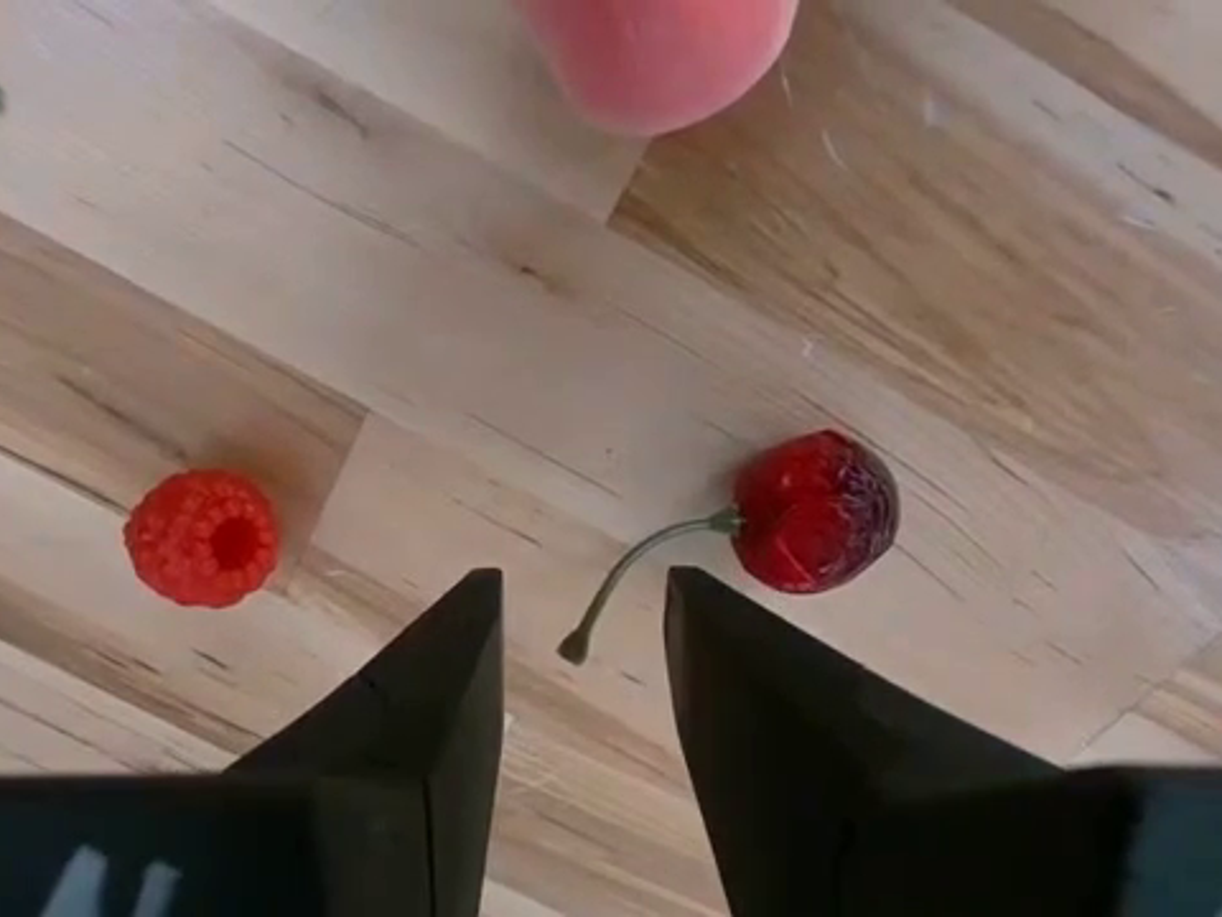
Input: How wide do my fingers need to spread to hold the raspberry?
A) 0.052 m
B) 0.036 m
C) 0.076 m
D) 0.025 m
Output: D
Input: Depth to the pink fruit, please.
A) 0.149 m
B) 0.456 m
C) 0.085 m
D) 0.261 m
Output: C
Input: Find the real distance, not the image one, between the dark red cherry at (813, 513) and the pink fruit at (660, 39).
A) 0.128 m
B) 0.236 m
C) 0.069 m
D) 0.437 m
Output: C
